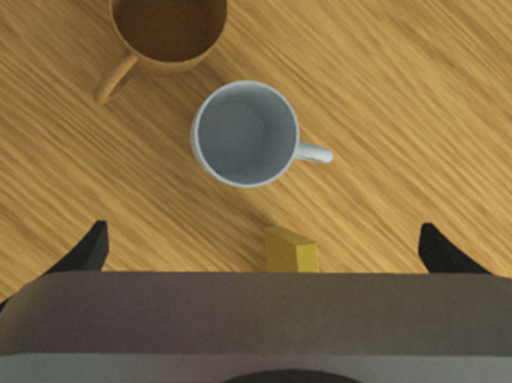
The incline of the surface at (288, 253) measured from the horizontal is 90 deg.
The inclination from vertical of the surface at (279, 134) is 5 deg.
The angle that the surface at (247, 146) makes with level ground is 0 deg.
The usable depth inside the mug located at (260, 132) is 2.6 inches.
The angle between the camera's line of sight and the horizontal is 76 deg.
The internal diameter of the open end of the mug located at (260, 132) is 2.7 inches.
